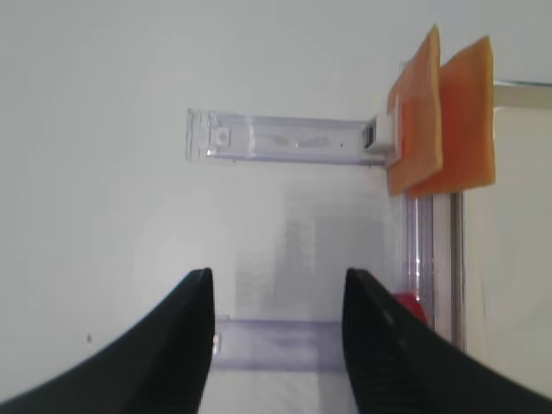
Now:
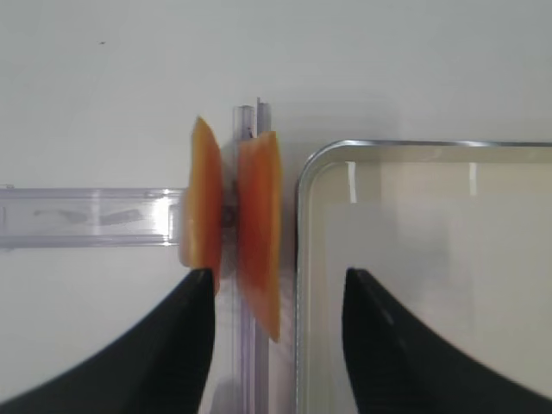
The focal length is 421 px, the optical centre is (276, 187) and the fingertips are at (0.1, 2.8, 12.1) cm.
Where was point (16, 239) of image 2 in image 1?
[239, 153]
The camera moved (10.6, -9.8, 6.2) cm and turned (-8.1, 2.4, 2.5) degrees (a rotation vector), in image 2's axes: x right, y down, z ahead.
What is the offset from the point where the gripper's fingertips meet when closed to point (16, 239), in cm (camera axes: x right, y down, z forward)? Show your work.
Match in image 1: (239, 153)
Lens distortion: small
Without the rotation = (239, 153) rotated by (8.1, -2.4, -2.5) degrees = (217, 94)
Shift in x = 217 - 16 = 201 px
Pixels from centre = 217 - 276 = -59 px
Depth = (focal length * move right - pixels from centre * move ahead) / shift = (421 * 10.6 - (-59) * 6.2) / 201 = (4462.6 - (-365.8)) / 201 = 4828.4 / 201 = 24.0 cm
Right of the camera ≈ -14.6 cm
Down from the camera ≈ 2.9 cm
Offset = (right, down, depth) - fingertips = (-14.6, 2.9, 24.0) - (0.1, 2.8, 12.1) = (-14.7, 0.1, 11.9) cm
Between the fingers? no
